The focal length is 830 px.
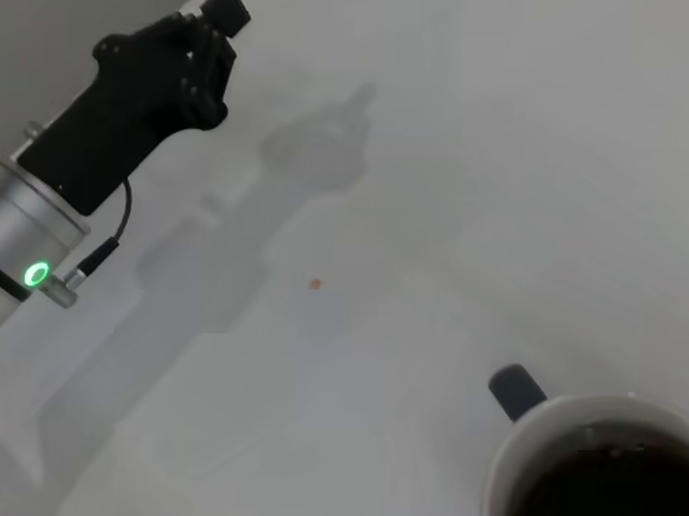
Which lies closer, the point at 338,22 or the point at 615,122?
the point at 615,122

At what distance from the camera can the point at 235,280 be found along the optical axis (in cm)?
49.4

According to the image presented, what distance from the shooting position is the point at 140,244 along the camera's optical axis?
1.797ft

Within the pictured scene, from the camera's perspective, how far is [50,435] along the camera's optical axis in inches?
19.05

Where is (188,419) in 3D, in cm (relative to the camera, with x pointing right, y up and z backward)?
(-8.2, -8.5, -44.9)

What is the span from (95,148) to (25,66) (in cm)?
116.9

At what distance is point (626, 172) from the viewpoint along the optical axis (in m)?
0.423

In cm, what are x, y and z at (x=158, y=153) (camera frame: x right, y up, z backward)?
(-13.2, 7.5, -59.8)

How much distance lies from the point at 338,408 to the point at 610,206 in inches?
6.70

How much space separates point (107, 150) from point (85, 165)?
0.012 m

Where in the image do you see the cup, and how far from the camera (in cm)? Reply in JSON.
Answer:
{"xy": [616, 485], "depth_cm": 33.4}

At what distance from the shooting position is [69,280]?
0.431 metres

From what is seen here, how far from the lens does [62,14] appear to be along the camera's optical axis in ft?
4.699

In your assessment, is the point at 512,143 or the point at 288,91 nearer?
the point at 512,143

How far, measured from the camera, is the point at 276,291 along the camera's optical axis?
0.475 metres

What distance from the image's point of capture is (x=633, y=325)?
0.374 m

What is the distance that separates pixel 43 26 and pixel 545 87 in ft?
3.832

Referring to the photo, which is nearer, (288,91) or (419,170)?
(419,170)
